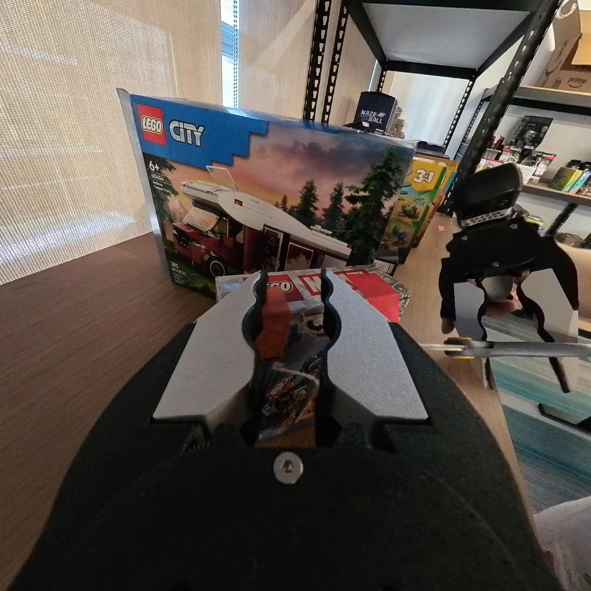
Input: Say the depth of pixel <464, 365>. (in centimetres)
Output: The depth is 31.9 centimetres.
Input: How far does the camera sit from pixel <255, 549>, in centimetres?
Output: Roughly 4.0 centimetres from the viewpoint.
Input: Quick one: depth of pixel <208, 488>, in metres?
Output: It's about 0.047 metres away.
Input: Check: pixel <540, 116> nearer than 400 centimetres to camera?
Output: Yep.
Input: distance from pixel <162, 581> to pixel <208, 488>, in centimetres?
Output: It comes to 1.2 centimetres.
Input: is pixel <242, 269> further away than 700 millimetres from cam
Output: Nope.
